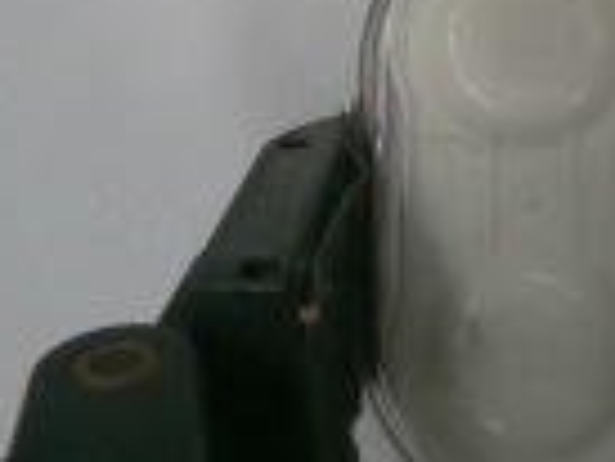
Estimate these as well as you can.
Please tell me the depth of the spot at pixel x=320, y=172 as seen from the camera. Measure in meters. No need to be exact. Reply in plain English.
The spot at pixel x=320, y=172 is at a depth of 0.09 meters.
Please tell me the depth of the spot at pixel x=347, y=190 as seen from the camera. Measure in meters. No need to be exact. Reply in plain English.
The spot at pixel x=347, y=190 is at a depth of 0.09 meters.
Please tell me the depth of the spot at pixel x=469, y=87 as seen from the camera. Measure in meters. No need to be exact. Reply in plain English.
The spot at pixel x=469, y=87 is at a depth of 0.08 meters.
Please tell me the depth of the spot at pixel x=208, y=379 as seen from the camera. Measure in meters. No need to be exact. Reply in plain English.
The spot at pixel x=208, y=379 is at a depth of 0.08 meters.
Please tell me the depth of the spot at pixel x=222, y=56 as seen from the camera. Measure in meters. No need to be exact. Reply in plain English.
The spot at pixel x=222, y=56 is at a depth of 0.13 meters.
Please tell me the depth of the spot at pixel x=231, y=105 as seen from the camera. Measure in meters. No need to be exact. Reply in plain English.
The spot at pixel x=231, y=105 is at a depth of 0.13 meters.
